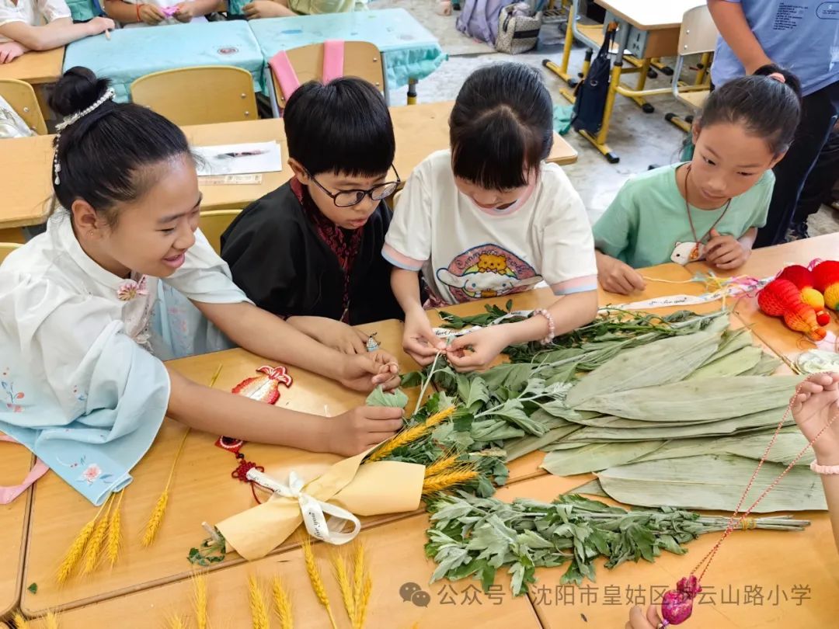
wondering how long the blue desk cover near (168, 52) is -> Approx. 56.4 cm
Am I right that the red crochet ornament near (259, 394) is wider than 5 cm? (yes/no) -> Yes
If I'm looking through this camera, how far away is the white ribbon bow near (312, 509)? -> Approx. 92.0 cm
